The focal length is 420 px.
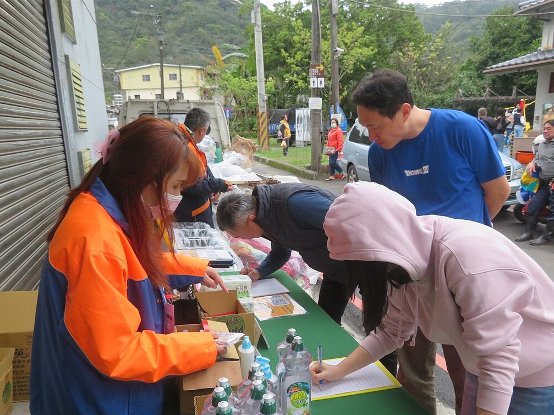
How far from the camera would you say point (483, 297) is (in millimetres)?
999

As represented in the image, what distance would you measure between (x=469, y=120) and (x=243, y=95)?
22.9 meters

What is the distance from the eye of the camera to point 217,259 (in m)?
2.53

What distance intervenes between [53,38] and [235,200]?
9.03 feet

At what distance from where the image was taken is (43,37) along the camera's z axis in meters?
3.60

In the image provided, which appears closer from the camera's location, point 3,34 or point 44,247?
point 3,34

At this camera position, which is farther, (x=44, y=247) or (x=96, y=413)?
(x=44, y=247)

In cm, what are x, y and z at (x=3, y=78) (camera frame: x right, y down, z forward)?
(-167, -79, 260)

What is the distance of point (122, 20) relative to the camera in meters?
32.3

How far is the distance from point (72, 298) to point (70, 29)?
424 cm

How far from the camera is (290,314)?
2.14 m

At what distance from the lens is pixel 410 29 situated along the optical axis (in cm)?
2698

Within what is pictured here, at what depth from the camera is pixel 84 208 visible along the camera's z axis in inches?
44.6

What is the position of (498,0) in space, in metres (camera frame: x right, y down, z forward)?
(17.52, -16.39, 33.04)

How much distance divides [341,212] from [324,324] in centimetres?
109

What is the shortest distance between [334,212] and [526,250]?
5239 millimetres

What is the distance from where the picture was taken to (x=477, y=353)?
103 centimetres

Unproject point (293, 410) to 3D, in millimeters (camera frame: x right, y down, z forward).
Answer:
(51, 634, 1308)

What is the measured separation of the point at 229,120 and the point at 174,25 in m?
23.3

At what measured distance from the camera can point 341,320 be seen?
3.62 metres

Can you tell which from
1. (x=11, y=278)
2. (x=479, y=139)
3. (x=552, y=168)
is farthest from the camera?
(x=552, y=168)

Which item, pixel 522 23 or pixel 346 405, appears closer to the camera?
pixel 346 405

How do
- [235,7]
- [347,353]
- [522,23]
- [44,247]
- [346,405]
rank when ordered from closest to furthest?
1. [346,405]
2. [347,353]
3. [44,247]
4. [522,23]
5. [235,7]
